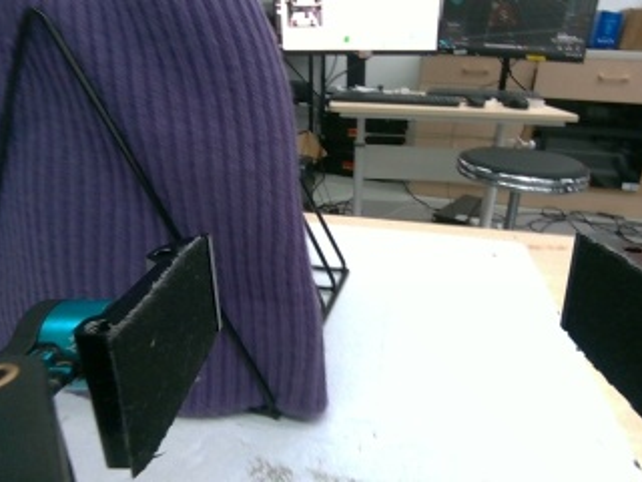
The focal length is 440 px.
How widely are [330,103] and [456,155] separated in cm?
71.7

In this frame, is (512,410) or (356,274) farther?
(356,274)

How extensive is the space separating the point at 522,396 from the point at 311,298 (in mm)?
129

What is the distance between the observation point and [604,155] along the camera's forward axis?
2269 millimetres

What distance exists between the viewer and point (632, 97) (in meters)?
2.05

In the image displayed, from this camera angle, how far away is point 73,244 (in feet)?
0.67

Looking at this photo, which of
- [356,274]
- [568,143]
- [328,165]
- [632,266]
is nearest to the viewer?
[632,266]

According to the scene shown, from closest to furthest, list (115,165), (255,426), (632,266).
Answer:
(632,266)
(115,165)
(255,426)

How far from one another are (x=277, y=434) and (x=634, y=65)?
253.6cm

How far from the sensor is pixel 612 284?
0.08 m

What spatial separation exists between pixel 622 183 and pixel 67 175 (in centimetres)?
276.1

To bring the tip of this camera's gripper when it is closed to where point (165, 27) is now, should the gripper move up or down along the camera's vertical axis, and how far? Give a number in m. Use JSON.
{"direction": "up", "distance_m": 0.089}

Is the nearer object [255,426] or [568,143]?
[255,426]

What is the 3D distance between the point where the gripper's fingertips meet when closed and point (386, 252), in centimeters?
28.7

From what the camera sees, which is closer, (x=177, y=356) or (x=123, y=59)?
(x=177, y=356)

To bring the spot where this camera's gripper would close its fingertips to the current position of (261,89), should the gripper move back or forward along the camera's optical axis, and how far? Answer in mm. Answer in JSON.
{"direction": "forward", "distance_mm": 68}

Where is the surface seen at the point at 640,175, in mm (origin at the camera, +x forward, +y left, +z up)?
(2254, -1736, 354)

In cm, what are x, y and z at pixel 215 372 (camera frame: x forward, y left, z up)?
(21.1, 5.0, -6.3)

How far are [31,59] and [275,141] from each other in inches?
4.17

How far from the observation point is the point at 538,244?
464mm

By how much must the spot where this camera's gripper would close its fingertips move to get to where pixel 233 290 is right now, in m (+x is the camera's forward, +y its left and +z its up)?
(0.092, 0.055, -0.016)

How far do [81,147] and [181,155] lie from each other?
0.155 feet

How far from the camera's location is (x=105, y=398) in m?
0.07

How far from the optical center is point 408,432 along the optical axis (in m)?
0.21

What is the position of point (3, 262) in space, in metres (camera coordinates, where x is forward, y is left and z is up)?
(0.228, 0.160, -0.011)

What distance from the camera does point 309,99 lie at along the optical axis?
301.6 centimetres

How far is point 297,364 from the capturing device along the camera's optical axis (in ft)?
0.68
